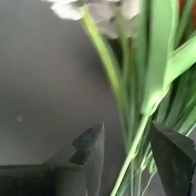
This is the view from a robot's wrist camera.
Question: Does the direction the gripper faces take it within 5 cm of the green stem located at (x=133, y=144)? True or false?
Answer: true

